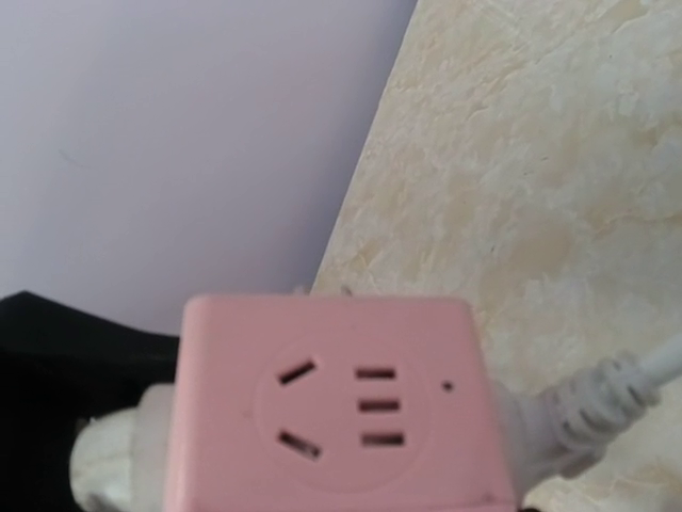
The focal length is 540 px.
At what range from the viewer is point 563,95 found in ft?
1.18

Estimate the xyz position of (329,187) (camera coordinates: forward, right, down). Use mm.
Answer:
(657, -7, -84)

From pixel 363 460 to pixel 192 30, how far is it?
590 millimetres

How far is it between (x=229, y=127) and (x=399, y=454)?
0.56 m

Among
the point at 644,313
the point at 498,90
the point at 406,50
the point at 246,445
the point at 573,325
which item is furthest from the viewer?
the point at 406,50

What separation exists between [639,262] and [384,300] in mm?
221

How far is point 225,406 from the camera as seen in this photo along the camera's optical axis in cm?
9.0

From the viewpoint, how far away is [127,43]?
548 mm

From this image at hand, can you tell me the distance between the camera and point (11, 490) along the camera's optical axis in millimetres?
128

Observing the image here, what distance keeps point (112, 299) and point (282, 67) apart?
32.9cm

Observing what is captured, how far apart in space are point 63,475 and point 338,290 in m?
0.42

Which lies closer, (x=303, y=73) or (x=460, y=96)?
(x=460, y=96)

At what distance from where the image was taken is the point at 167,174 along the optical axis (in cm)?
58.1

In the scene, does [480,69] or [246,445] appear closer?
[246,445]

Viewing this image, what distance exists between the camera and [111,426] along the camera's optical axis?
0.343 feet

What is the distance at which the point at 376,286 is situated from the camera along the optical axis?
0.50 metres

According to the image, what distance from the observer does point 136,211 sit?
22.52 inches

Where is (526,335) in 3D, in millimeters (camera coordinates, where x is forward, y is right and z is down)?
(321, 117, 48)

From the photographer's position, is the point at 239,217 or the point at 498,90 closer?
the point at 498,90

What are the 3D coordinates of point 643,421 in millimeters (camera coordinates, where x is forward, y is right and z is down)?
(235, 148, 80)

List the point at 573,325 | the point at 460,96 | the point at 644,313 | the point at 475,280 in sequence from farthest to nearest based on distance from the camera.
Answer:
1. the point at 460,96
2. the point at 475,280
3. the point at 573,325
4. the point at 644,313

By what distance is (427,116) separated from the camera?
1.694 feet
